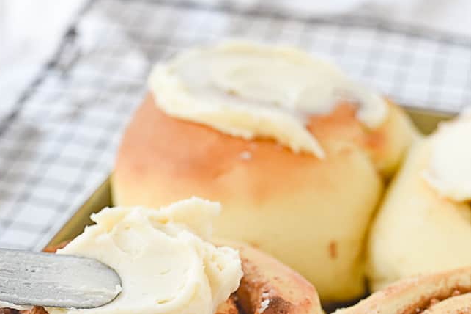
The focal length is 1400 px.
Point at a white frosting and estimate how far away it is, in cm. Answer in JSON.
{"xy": [259, 91], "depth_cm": 41.9}
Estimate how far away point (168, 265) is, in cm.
34.0
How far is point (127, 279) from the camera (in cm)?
33.8
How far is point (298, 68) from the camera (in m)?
0.435
